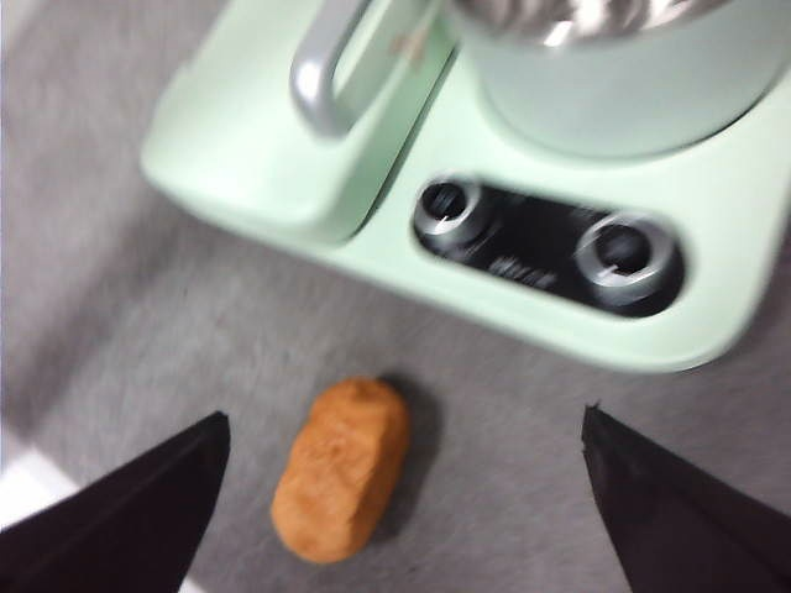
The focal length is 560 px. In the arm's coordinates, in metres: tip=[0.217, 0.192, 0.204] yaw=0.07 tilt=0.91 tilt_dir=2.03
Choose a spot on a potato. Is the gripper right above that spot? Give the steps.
Potato: pixel (341, 471)
Spot straight below the gripper: (566, 503)
Gap right in the image ≈ -0.097 m
Gap up in the image ≈ 0.013 m
Image right, in the arm's axes = (cos(yaw), sin(yaw)) = (cos(0.07), sin(0.07)) = (0.998, 0.070)
Image up, in the arm's axes = (-sin(yaw), cos(yaw)) = (-0.070, 0.998)
Move = gap right × image right + gap up × image up = -0.097 × (0.998, 0.070) + 0.013 × (-0.070, 0.998) = (-0.098, 0.006) m
New position = tip + move = (0.217, 0.192) + (-0.098, 0.006) = (0.119, 0.198) m
Distance to move = √((-0.098)² + 0.006²) = 0.098 m
Lined up (within 0.02 m)? 0.098 ≥ 0.02, so no
